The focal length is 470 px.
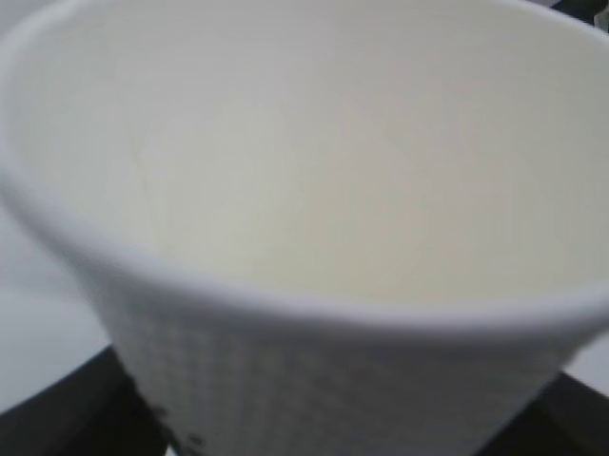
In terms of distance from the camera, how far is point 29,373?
0.266m

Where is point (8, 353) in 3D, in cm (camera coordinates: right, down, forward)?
(-17.3, 8.3, 27.6)

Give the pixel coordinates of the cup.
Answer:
(304,190)

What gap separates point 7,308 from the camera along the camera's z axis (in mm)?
305

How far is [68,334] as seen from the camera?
0.950ft

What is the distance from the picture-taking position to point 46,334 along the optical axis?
0.289 meters

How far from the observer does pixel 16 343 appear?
0.283 meters

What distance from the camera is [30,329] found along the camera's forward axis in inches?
11.49

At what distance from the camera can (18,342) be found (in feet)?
0.930

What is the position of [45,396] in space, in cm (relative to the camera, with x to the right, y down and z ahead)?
(-4.1, 2.9, 7.4)

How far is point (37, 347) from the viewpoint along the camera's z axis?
28.1 centimetres
